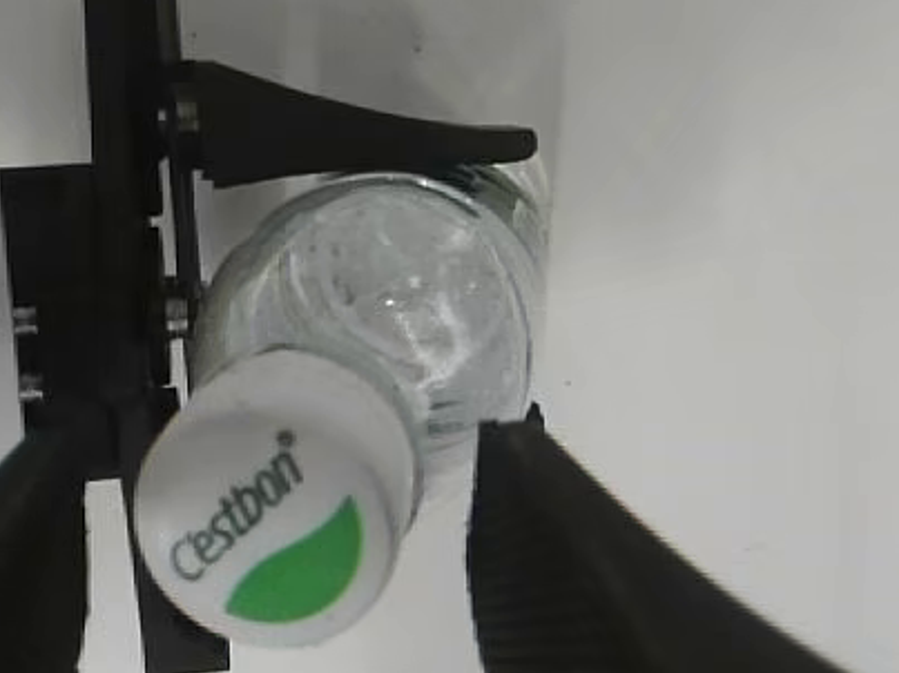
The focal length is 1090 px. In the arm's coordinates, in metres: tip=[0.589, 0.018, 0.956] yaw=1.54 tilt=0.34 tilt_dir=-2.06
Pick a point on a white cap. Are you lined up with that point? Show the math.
White cap: at (277, 484)
Where the gripper would land: (281, 506)
Gap right in the image ≈ 0.001 m
Gap up in the image ≈ 0.005 m
Image right, in the arm's axes = (cos(yaw), sin(yaw)) = (cos(1.54), sin(1.54)) = (0.031, 1.000)
Image up, in the arm's axes = (-sin(yaw), cos(yaw)) = (-1.000, 0.031)
Move = gap right * image right + gap up * image up = 0.001 * (0.031, 1.000) + 0.005 * (-1.000, 0.031) = (-0.005, 0.001) m
Target = tip + move = (0.589, 0.018) + (-0.005, 0.001) = (0.584, 0.019) m
Length of the move = sqrt((-0.005)^2 + 0.001^2) = 0.005 m
Lined up (within 0.02 m)? 0.005 < 0.02, so yes
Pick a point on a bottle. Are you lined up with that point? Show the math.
Bottle: at (366, 328)
Where the gripper would land: (281, 506)
Gap right in the image ≈ -0.003 m
Gap up in the image ≈ 0.002 m
Image right, in the arm's axes = (cos(yaw), sin(yaw)) = (cos(1.54), sin(1.54)) = (0.031, 1.000)
Image up, in the arm's axes = (-sin(yaw), cos(yaw)) = (-1.000, 0.031)
Move = gap right * image right + gap up * image up = -0.003 * (0.031, 1.000) + 0.002 * (-1.000, 0.031) = (-0.002, -0.003) m
Target = tip + move = (0.589, 0.018) + (-0.002, -0.003) = (0.587, 0.015) m
Length of the move = sqrt((-0.002)^2 + (-0.003)^2) = 0.004 m
Lined up (within 0.02 m)? 0.004 < 0.02, so yes
